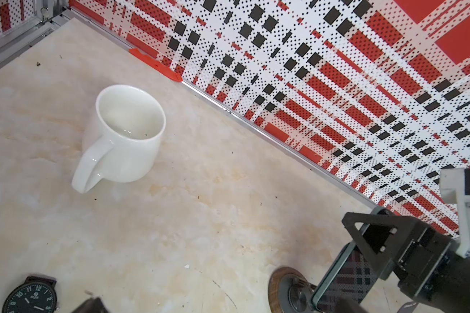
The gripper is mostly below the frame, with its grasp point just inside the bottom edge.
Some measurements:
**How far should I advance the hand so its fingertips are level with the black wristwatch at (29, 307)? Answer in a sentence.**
Counting only the direction the gripper points, the black wristwatch at (29, 307) is ahead of the jaw tips by 83 millimeters.

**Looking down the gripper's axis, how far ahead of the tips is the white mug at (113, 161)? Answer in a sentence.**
The approach-axis offset between the TCP and the white mug at (113, 161) is 199 millimeters.

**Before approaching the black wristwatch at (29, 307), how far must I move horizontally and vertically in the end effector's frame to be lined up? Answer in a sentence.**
The sideways and vertical offset from the gripper's axis to the black wristwatch at (29, 307) is 170 millimeters to the left and 113 millimeters down.

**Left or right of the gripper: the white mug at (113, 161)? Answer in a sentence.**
For alignment with the white mug at (113, 161), the direction of travel is left.

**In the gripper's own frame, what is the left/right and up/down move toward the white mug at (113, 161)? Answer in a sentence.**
Aligning the claw with the white mug at (113, 161) in the gripper's own frame takes 121 millimeters to the left and 29 millimeters down.

